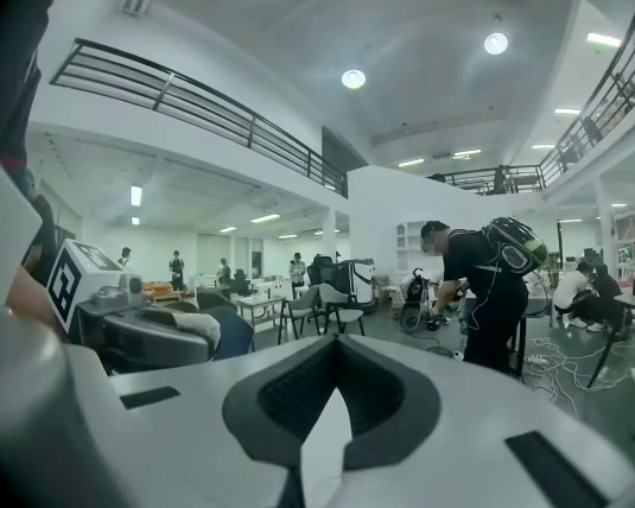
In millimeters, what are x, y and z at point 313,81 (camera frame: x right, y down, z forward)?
(-219, -5082, 3983)

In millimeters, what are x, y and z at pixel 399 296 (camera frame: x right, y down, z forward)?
(2049, 1088, 4197)

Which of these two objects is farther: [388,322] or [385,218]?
[385,218]

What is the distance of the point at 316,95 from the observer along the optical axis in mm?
4539

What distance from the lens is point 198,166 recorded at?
2785 millimetres

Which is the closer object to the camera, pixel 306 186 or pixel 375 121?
pixel 306 186

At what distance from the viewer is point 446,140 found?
623.3cm

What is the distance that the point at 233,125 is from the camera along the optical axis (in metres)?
2.943

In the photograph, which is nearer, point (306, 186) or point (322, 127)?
point (306, 186)

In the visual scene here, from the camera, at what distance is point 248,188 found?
158.83 inches

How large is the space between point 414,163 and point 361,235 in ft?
21.379

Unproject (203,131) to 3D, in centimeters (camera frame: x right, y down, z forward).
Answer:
(-195.6, -201.0, 237.2)

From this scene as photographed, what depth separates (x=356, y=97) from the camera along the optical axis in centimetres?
476.3

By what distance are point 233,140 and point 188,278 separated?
6.135 metres

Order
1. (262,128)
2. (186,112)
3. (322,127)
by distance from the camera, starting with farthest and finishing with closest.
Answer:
1. (322,127)
2. (262,128)
3. (186,112)

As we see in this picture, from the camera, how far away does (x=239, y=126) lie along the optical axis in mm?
2925

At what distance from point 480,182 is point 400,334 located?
640.1cm

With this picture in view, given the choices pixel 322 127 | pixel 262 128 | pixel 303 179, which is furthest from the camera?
pixel 322 127

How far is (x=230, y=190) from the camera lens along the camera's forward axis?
13.281 feet

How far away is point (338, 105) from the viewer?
5.030 metres

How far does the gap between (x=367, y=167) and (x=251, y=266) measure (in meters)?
6.044

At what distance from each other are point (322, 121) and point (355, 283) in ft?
16.784

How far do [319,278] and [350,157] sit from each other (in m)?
5.732
